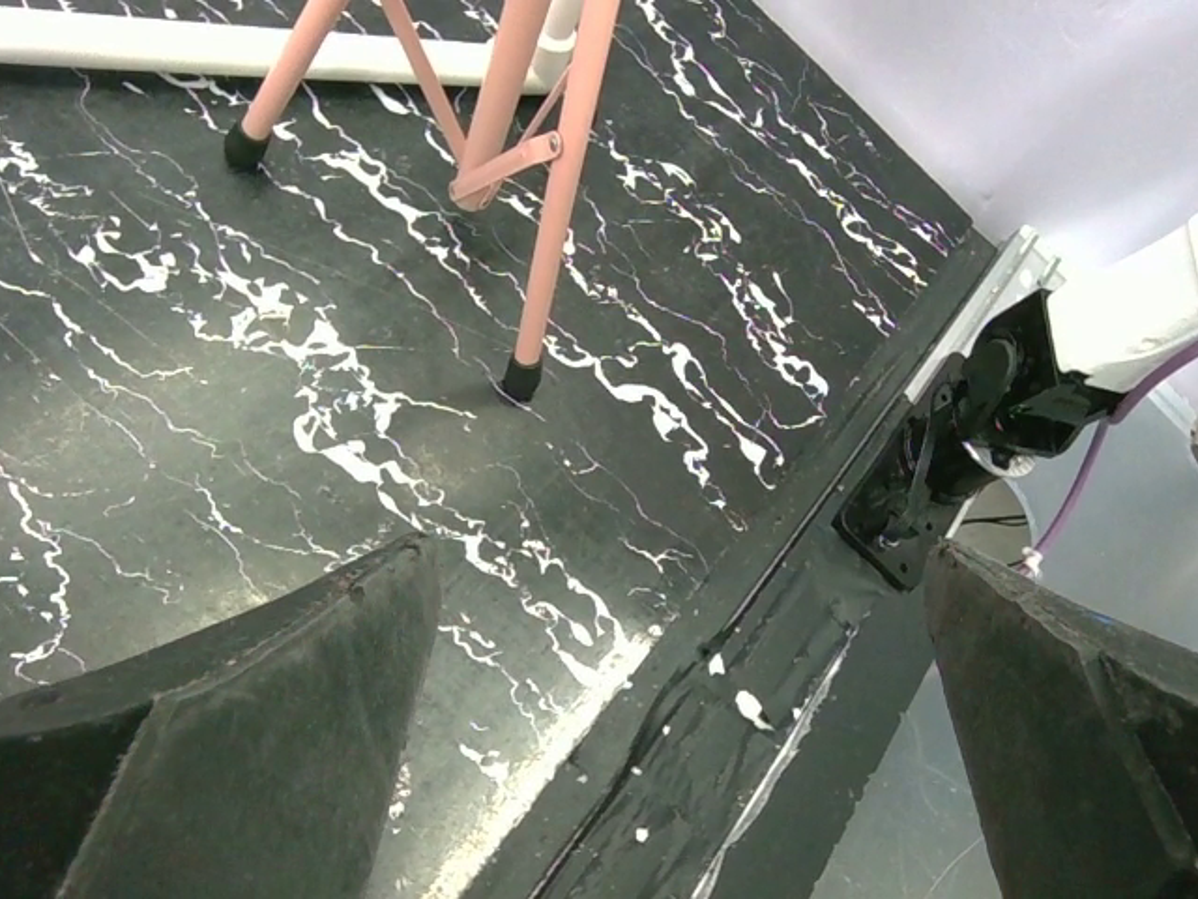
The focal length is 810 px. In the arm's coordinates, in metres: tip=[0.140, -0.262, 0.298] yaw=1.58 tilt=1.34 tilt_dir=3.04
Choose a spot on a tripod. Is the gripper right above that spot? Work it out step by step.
Tripod: at (483, 173)
Going straight down, the gripper lands at: (430, 723)
Gap right in the image: about -0.022 m (measured parallel to the ground, though from here the point appears right of the landing spot)
Gap up in the image: about 0.257 m
Image right, in the arm's axes = (cos(yaw), sin(yaw)) = (cos(1.58), sin(1.58)) = (-0.009, 1.000)
Image up, in the arm's axes = (-sin(yaw), cos(yaw)) = (-1.000, -0.009)
Move = gap right * image right + gap up * image up = -0.022 * (-0.009, 1.000) + 0.257 * (-1.000, -0.009) = (-0.257, -0.024) m
Goal = tip + move = (0.140, -0.262) + (-0.257, -0.024) = (-0.117, -0.286) m
Distance to move = sqrt((-0.257)^2 + (-0.024)^2) = 0.258 m
Lined up (within 0.02 m)? 0.258 >= 0.02, so no
